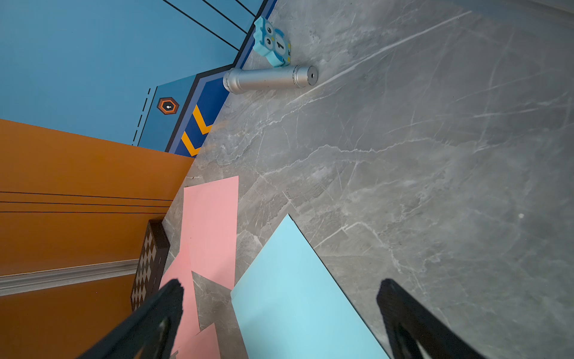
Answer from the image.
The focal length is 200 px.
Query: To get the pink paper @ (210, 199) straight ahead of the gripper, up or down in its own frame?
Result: down
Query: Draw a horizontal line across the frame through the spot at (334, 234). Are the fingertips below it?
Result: yes
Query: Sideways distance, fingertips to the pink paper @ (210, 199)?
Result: 18.1 centimetres left
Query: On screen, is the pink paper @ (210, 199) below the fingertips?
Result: no
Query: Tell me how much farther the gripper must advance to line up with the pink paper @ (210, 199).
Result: 36.3 centimetres
